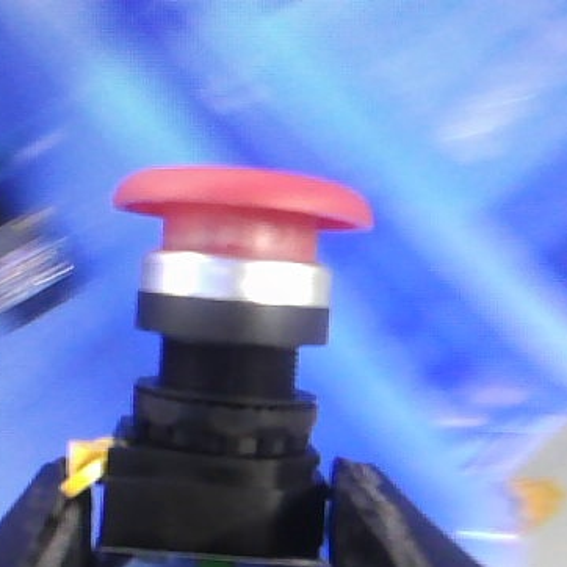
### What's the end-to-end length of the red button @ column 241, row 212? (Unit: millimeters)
Around 37 millimeters long.

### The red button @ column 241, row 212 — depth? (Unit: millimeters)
It's roughly 104 millimeters from the lens.

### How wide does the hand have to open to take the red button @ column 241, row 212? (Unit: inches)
Maybe 0.5 inches.

